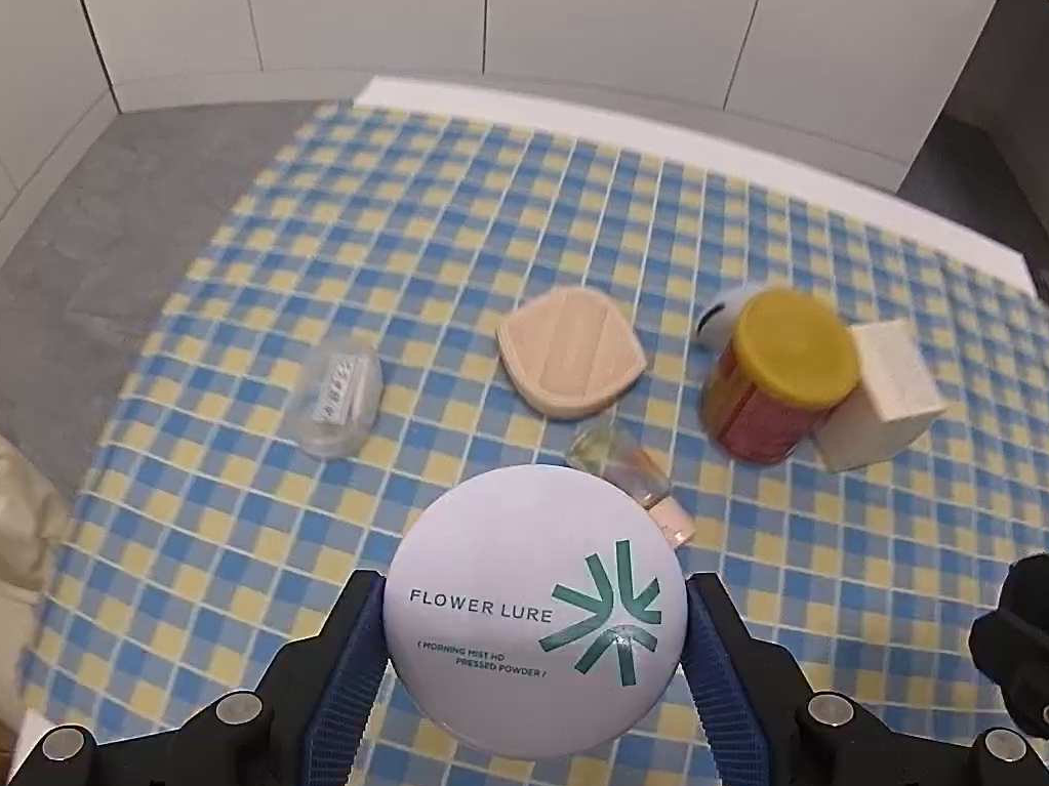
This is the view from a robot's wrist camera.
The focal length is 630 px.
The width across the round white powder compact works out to 2.2 in.
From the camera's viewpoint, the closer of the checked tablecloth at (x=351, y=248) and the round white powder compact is the round white powder compact.
